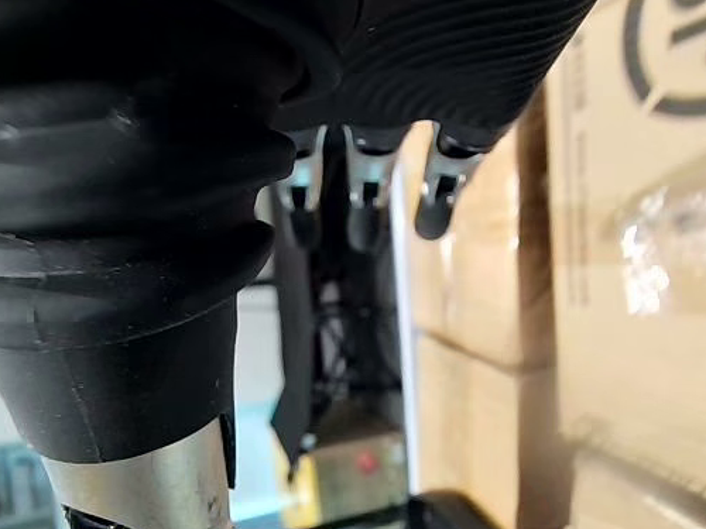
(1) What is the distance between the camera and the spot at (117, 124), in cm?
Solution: Roughly 4.8 centimeters.
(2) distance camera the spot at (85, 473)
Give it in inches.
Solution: I'd say 2.8 inches.
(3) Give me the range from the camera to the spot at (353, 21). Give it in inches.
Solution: The camera is 2.5 inches from the spot at (353, 21).
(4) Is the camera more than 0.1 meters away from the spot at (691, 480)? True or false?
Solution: true
